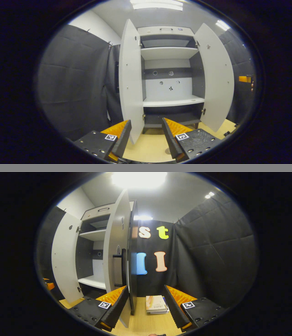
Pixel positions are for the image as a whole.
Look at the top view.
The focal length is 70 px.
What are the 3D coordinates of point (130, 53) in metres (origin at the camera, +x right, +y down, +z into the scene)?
(-0.071, -0.158, 0.307)

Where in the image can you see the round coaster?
(167,151)

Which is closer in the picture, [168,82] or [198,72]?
[198,72]

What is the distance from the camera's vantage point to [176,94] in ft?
2.394

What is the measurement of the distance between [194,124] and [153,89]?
0.638 m

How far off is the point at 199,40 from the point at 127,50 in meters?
0.544

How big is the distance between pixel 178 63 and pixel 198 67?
0.257 meters

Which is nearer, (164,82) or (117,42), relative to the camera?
(164,82)

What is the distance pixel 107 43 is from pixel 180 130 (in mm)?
1617

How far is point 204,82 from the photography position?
43.5cm

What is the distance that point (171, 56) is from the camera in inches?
25.90

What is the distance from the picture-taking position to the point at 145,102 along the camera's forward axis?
561mm

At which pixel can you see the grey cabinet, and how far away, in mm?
(169, 103), 489 mm

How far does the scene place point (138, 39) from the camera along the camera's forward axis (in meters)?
0.423

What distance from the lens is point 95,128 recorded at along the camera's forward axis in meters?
0.614

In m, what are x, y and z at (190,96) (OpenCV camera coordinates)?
(0.444, 0.150, 0.613)

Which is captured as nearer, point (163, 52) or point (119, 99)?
point (163, 52)

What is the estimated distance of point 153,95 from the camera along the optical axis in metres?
0.773

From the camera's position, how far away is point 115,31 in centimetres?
182.4
